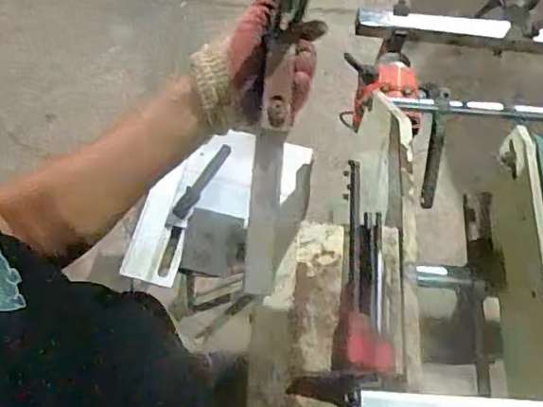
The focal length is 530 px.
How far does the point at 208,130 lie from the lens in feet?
1.557

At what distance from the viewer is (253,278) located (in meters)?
0.448

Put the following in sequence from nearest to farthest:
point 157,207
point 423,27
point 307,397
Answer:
1. point 307,397
2. point 423,27
3. point 157,207

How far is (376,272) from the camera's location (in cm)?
50.7

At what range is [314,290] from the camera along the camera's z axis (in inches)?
19.94

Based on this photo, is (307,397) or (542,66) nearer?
(307,397)

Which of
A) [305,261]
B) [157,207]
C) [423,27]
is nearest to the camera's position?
[305,261]

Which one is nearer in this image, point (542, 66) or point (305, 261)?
point (305, 261)

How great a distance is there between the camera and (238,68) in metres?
0.469

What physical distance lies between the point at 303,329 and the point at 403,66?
514 mm

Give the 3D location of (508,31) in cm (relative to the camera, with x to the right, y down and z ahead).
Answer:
(36.9, -26.8, 83.0)

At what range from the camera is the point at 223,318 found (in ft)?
4.893

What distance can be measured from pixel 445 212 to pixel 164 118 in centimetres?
136.0

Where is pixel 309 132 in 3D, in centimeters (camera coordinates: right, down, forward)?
(8.1, -15.0, 113.1)

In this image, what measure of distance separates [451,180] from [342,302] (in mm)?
1274

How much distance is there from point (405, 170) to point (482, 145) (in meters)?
1.156

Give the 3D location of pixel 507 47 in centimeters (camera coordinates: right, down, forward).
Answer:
(37.8, -24.9, 85.2)

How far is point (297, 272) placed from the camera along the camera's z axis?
514mm

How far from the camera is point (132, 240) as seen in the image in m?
1.025

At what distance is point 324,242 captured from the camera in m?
0.521

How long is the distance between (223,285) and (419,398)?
44.49 inches

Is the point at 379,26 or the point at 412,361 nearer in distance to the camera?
the point at 412,361

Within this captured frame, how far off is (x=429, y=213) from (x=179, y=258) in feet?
3.148
